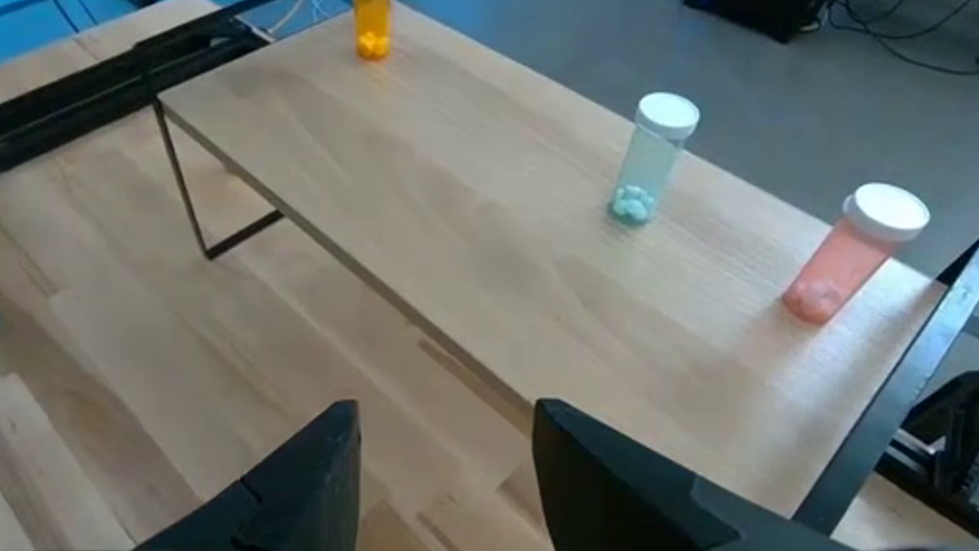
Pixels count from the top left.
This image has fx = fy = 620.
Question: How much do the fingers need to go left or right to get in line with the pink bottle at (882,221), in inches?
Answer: 6.9 inches to the right

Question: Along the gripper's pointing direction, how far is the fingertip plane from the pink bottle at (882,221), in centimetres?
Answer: 14.1 centimetres

